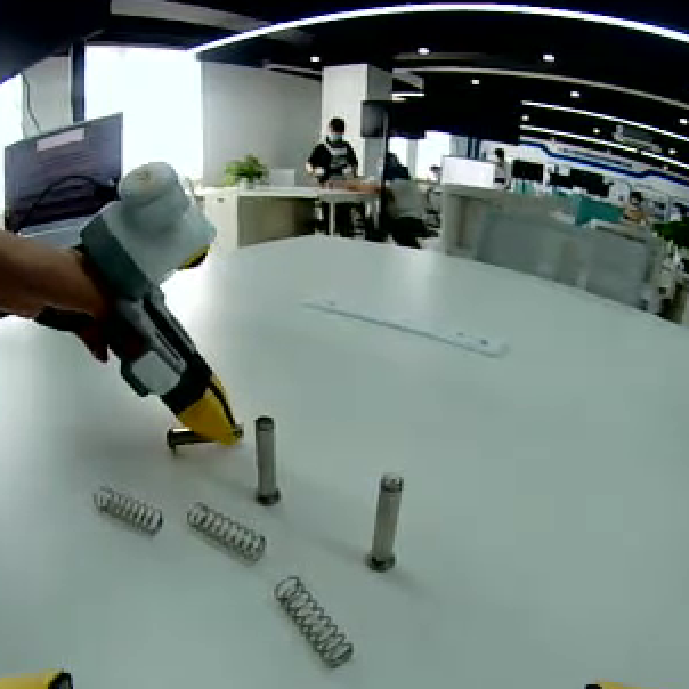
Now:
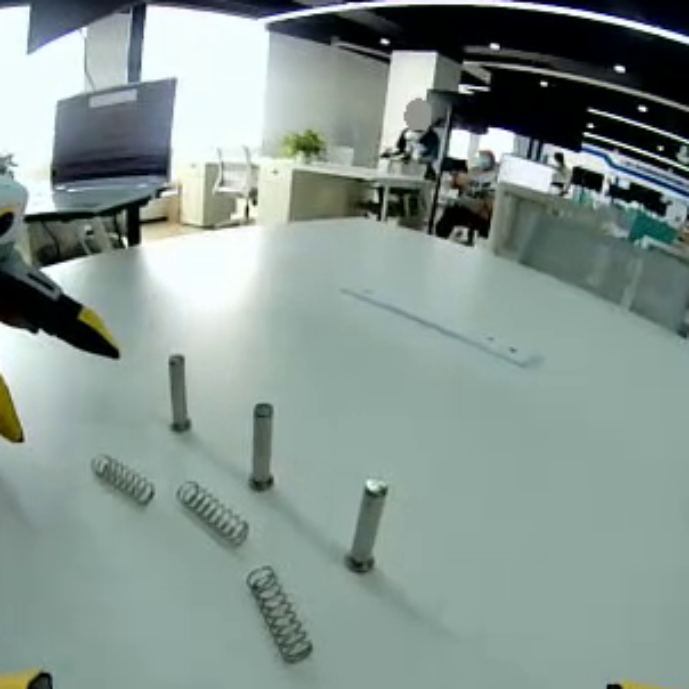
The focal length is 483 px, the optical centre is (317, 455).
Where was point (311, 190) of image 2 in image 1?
[258, 214]
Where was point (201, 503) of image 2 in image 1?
[213, 523]
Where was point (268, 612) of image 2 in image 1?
[301, 621]
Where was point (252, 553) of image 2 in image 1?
[270, 565]
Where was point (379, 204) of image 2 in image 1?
[325, 220]
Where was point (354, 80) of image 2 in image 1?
[288, 101]
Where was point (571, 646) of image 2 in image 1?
[593, 609]
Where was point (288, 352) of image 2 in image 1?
[268, 370]
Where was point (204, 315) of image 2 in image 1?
hidden
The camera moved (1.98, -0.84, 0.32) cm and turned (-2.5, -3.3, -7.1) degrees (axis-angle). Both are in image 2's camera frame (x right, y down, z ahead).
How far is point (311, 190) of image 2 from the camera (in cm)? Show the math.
Same point in image 1: (258, 214)
Lens distortion: too large to triangulate
Depth by eye ~ 349.8 cm
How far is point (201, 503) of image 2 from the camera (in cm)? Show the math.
Same point in image 1: (213, 523)
Lens distortion: small
With the camera's turn undone = (213, 523) rotated by (2.5, 3.3, 7.1) degrees = (236, 490)
Parallax in x = 236 - 201 = 35 px
Pixels from centre = 236 - 317 = -81 px
Depth = (focal length * move right - pixels from centre * move ahead) / parallax = (483 * 1.98 - (-81) * 0.32) / 35 = (956.34 - (-25.92)) / 35 = 982.26 / 35 = 28.1 cm
